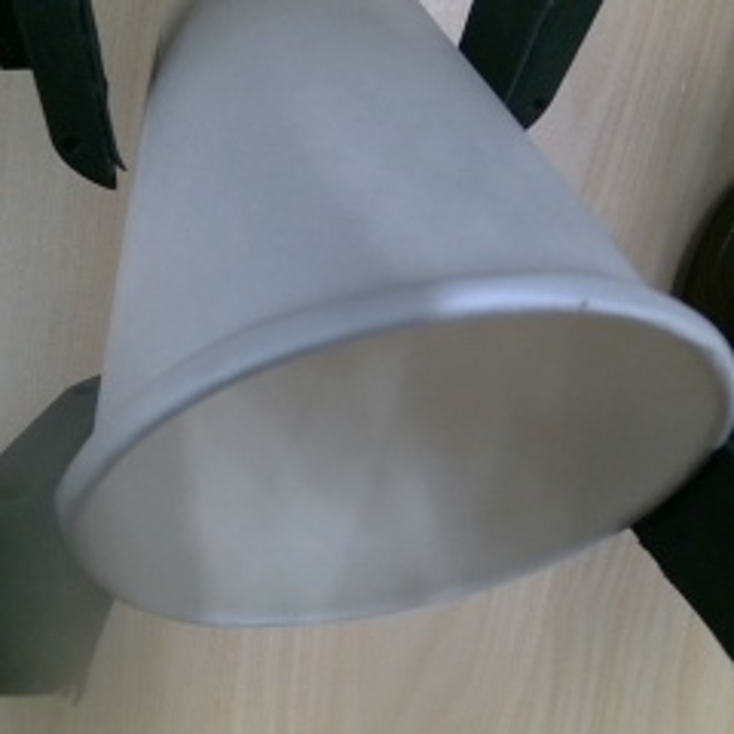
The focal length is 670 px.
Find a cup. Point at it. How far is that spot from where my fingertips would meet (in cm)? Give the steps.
Where the fingertips would meet: at (375, 405), depth ~ 11.2 cm
Cup: at (350, 307), depth ~ 4.8 cm
Ahead = object depth - fingertip depth = 4.8 - 11.2 = -6.4 cm
Right of the fingertips ~ -0.7 cm
Down from the fingertips ~ -1.1 cm
Total distance = sqrt(ahead**2 + right**2 + down**2) = sqrt((-6.4)**2 + (-0.7)**2 + (-1.1)**2) = 6.5 cm
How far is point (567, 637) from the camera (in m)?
0.23
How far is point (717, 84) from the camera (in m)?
0.19
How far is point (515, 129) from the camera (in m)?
0.07
